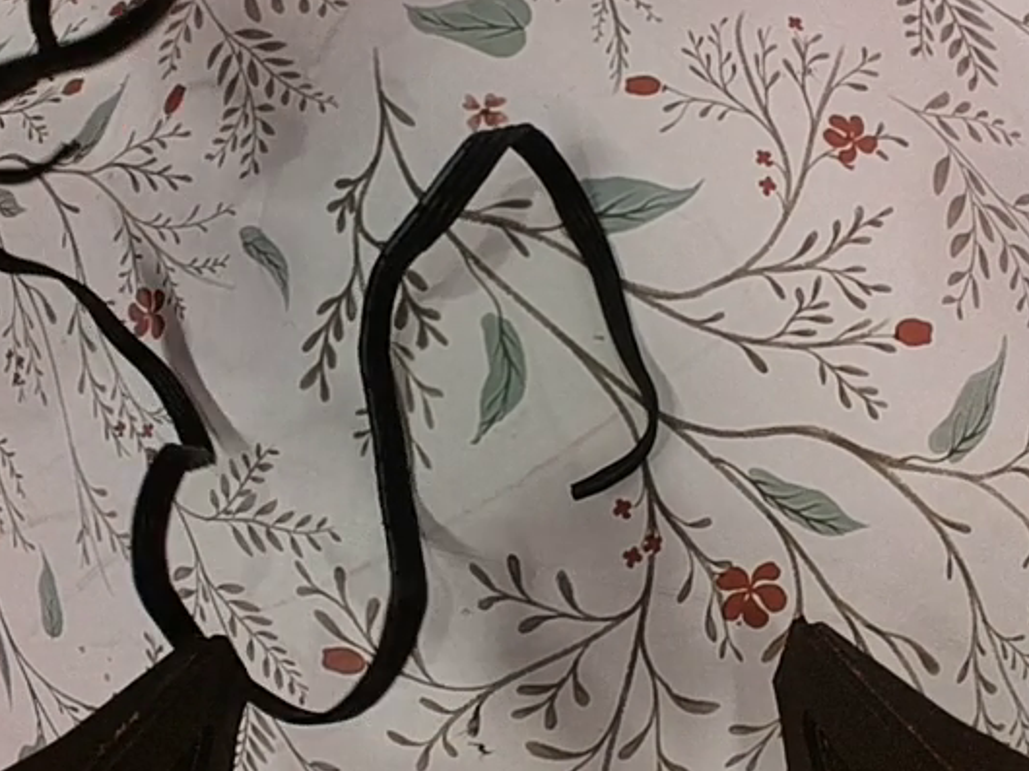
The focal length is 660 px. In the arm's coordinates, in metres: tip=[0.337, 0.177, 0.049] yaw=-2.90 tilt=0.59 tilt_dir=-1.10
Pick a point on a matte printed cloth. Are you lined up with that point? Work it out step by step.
Matte printed cloth: at (826, 94)
Going straight down, the gripper lands at: (535, 605)
Error right in the picture ≈ 0.075 m
Error up in the picture ≈ 0.114 m
Picture right, in the arm's axes = (cos(yaw), sin(yaw)) = (cos(-2.90), sin(-2.90)) = (-0.971, -0.239)
Picture up, in the arm's axes = (-sin(yaw), cos(yaw)) = (0.239, -0.971)
Move = error right · picture right + error up · picture up = 0.075 · (-0.971, -0.239) + 0.114 · (0.239, -0.971) = (-0.046, -0.129) m
Target = tip + move = (0.337, 0.177) + (-0.046, -0.129) = (0.291, 0.048) m
Distance to move = √((-0.046)² + (-0.129)²) = 0.137 m
Lined up (within 0.02 m)? 0.137 ≥ 0.02, so no
